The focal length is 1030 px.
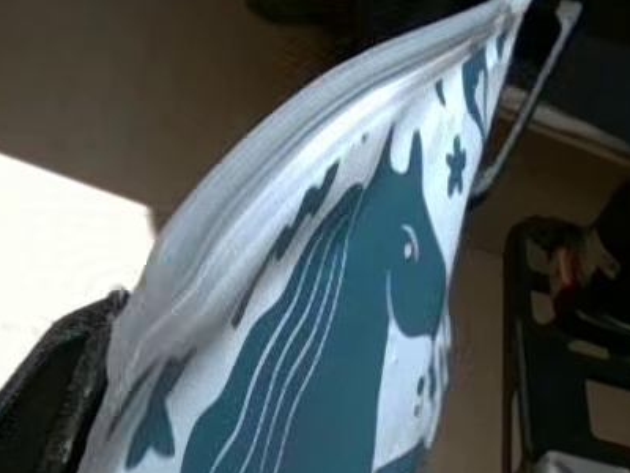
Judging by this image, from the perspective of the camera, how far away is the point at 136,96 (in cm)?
181.8

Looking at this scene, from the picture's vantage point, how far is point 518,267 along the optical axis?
0.741 meters

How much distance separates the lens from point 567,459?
602 millimetres

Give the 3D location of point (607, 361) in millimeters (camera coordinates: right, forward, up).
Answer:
(201, 698, -86)

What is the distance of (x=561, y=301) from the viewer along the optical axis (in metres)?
0.706

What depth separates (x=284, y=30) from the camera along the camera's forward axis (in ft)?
7.031

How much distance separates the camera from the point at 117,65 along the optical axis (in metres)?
1.850

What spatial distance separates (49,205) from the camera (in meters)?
0.452

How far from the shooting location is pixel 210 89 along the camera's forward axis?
6.290 ft

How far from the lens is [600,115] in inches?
61.60
